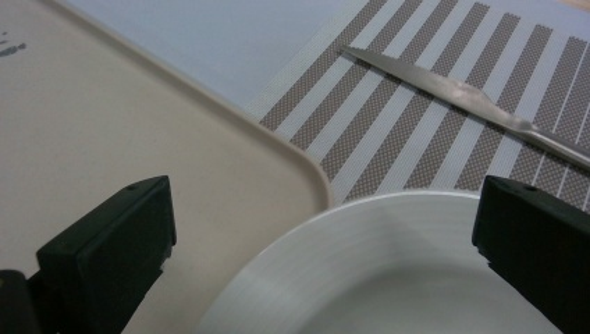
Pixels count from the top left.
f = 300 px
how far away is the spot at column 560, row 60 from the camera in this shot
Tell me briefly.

Roughly 20cm from the viewpoint.

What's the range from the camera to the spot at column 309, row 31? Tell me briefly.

Roughly 22cm.

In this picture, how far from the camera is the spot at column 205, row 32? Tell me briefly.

About 22cm.

